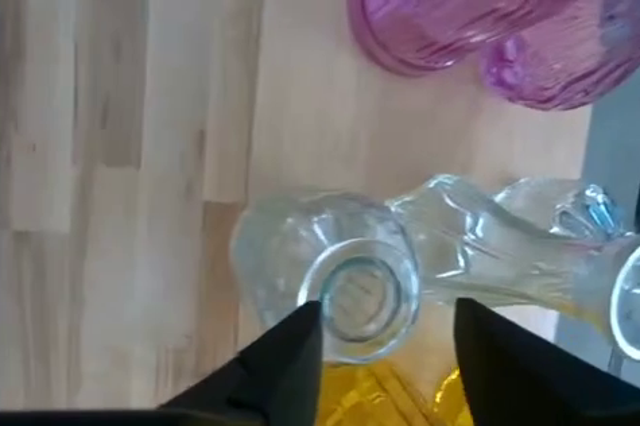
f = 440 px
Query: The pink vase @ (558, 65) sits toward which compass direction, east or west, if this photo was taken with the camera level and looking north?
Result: east
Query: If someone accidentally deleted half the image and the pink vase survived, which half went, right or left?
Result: left
